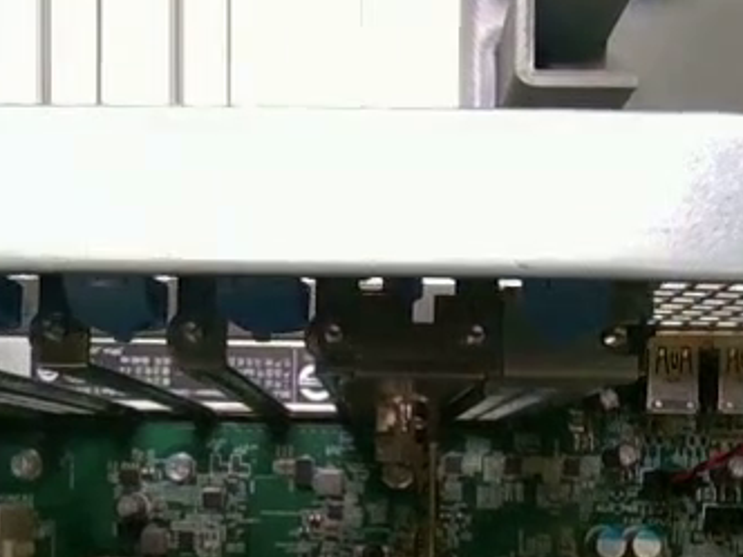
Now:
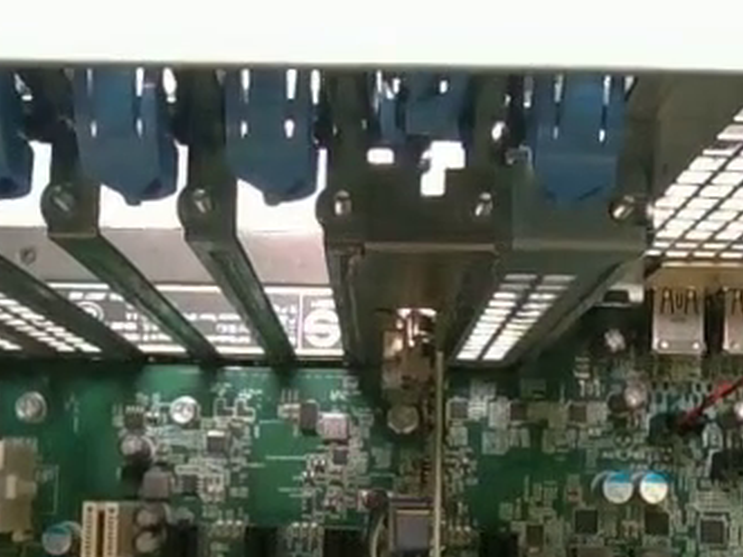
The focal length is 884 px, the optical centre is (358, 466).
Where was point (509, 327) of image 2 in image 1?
[501, 408]
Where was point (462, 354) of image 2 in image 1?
[456, 419]
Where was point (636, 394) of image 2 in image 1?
[630, 453]
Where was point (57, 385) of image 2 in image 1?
[52, 442]
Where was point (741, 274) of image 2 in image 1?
[736, 338]
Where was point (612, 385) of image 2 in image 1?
[605, 440]
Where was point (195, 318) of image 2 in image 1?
[188, 395]
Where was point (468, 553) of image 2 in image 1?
out of view
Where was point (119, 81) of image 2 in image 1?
hidden
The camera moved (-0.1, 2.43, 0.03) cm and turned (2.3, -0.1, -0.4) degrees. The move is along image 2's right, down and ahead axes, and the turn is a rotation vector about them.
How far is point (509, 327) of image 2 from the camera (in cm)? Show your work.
In image 1: (501, 408)
Lens distortion: small
Without the rotation = (501, 408) rotated by (-2.3, 0.1, 0.4) degrees = (503, 445)
Parallax in y = 445 - 327 = 118 px
Pixels from centre = 445 - 466 = -21 px
Depth = (focal length · move down - pixels from centre · move ahead) / parallax = (884 · 2.43 - (-21) · 0.03) / 118 = (2148.12 - (-0.63)) / 118 = 2148.75 / 118 = 18.2 cm
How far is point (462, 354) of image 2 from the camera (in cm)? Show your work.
In image 1: (456, 419)
Lens distortion: small
Without the rotation = (456, 419) rotated by (-2.3, 0.1, 0.4) degrees = (458, 455)
Parallax in y = 455 - 354 = 101 px
Pixels from centre = 455 - 466 = -11 px
Depth = (focal length · move down - pixels from centre · move ahead) / parallax = (884 · 2.43 - (-11) · 0.03) / 101 = (2148.12 - (-0.33)) / 101 = 2148.45 / 101 = 21.3 cm
